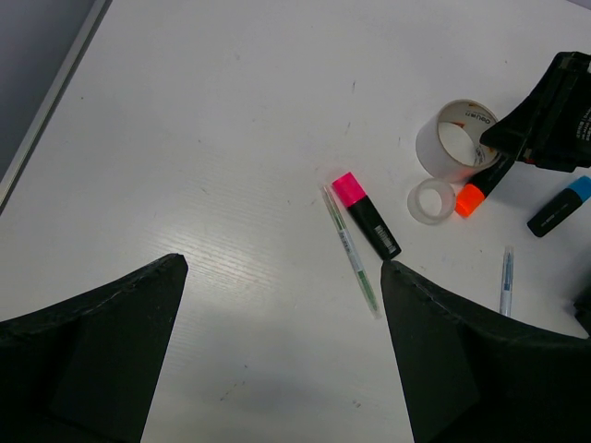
Euclidean distance to the pink-capped highlighter @ <347, 188> from fingertips (centimetres) ... 25.5
the grey-green pen @ <327, 196> from gripper fingertips (centimetres) ... 25.8
